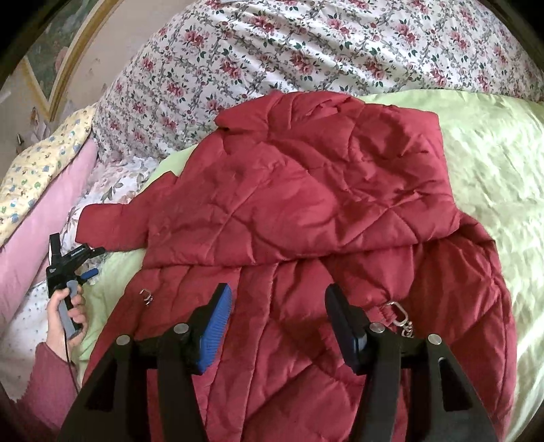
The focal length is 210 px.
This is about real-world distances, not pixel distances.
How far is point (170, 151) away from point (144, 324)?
0.478m

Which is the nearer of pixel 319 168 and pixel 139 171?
pixel 319 168

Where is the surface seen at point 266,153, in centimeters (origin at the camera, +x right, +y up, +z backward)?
(-1.1, 9.3, -23.4)

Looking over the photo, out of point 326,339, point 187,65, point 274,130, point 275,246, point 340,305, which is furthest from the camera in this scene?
point 187,65

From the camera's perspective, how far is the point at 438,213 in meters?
0.135

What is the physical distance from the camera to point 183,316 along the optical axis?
20.0 cm

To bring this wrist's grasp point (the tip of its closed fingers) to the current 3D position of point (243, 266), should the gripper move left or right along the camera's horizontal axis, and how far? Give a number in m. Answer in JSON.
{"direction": "left", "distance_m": 0.034}

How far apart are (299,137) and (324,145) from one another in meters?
0.037

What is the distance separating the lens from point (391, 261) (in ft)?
0.490

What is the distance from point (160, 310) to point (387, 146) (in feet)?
1.029

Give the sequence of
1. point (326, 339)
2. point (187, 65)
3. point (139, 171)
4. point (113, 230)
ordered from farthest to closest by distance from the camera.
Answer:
point (139, 171), point (113, 230), point (187, 65), point (326, 339)

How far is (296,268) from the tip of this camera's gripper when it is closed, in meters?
0.057

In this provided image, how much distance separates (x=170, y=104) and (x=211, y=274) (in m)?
0.434

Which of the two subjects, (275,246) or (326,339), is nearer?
(326,339)

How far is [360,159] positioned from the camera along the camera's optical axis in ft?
0.621

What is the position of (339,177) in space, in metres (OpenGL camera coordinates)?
(0.064, 0.055, -0.198)

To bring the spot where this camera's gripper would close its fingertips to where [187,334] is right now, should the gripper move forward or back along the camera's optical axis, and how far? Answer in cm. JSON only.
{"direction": "back", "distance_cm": 5.8}

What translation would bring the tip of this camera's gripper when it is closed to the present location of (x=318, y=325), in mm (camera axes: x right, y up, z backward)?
(31, -34, -17)

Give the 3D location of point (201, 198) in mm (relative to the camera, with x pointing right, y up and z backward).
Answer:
(-90, 41, -240)

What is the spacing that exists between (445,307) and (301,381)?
115 mm

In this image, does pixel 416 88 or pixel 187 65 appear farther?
pixel 187 65

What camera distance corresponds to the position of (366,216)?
6.30 inches

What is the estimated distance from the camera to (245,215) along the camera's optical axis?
0.666 feet

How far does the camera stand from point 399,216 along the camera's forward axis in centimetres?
14.8

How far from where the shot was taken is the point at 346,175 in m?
0.195

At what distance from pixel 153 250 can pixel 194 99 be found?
0.349 meters

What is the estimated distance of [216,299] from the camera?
0.100 m
